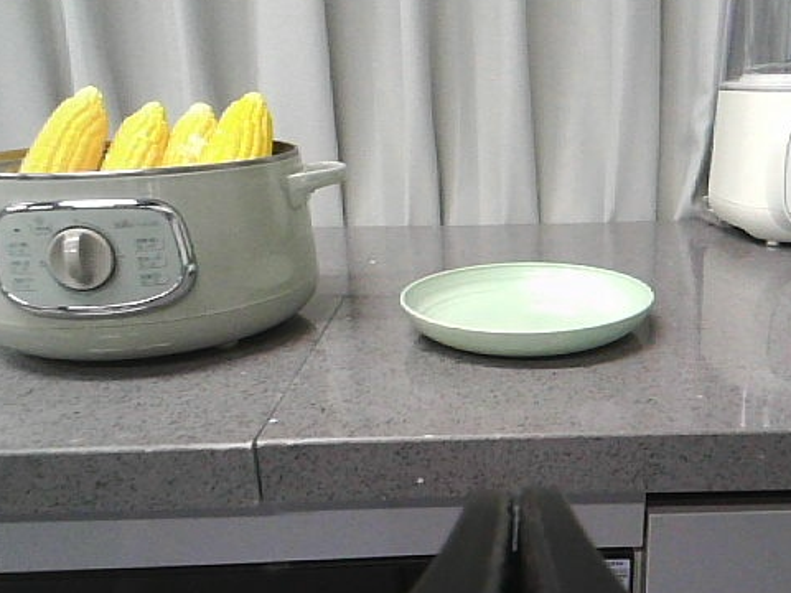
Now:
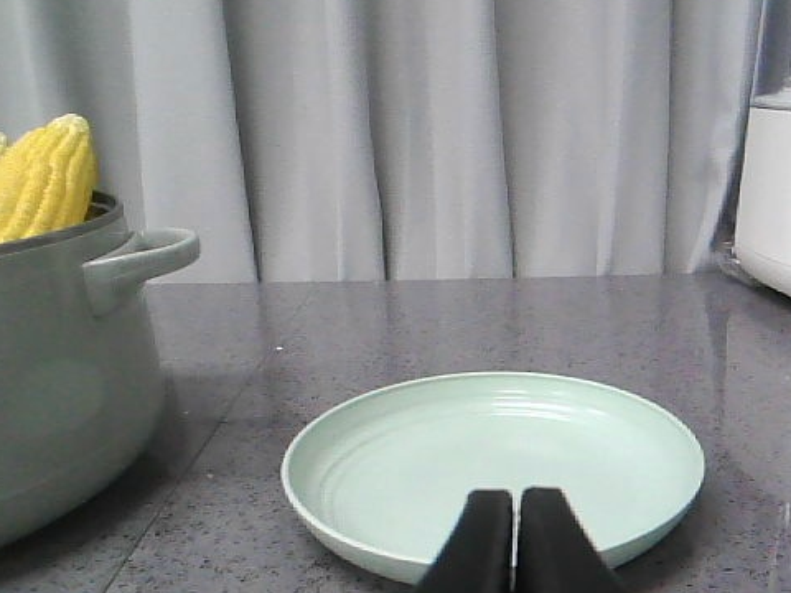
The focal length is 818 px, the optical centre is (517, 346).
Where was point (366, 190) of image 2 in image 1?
[428, 156]
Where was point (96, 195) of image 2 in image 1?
[275, 143]
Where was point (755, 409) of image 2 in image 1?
[702, 290]
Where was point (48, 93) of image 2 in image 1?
[197, 84]
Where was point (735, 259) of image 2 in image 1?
[710, 208]
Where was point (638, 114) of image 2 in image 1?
[635, 97]
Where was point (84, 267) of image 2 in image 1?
[288, 178]
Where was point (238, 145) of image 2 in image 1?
[333, 122]
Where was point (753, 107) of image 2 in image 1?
[720, 90]
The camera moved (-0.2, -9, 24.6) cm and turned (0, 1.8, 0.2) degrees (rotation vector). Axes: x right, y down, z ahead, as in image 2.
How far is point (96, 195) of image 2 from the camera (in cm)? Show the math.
Match in image 1: (275, 143)
Lens distortion: small
With the camera's turn undone = (275, 143) rotated by (0, -1.8, -0.2) degrees = (246, 142)
Shift in x = 246 - 96 = 150 px
Pixels from centre = 246 - 517 = -271 px
Depth = (focal length · move right - pixels from centre · move ahead) / shift = (818 · (-0.2) - (-271) · 24.6) / 150 = (-163.6 - (-6666.6)) / 150 = 6503 / 150 = 43.4 cm
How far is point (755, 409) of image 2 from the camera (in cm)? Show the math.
Match in image 1: (702, 290)
Lens distortion: small
With the camera's turn undone = (702, 290) rotated by (0, -1.8, -0.2) degrees = (675, 290)
Shift in y = 290 - 409 = -119 px
Pixels from centre = 290 - 346 = -56 px
Depth = (focal length · move down - pixels from centre · move ahead) / shift = (818 · (-9) - (-56) · 24.6) / (-119) = (-7362 - (-1377.6)) / (-119) = -5984.4 / (-119) = 50.3 cm
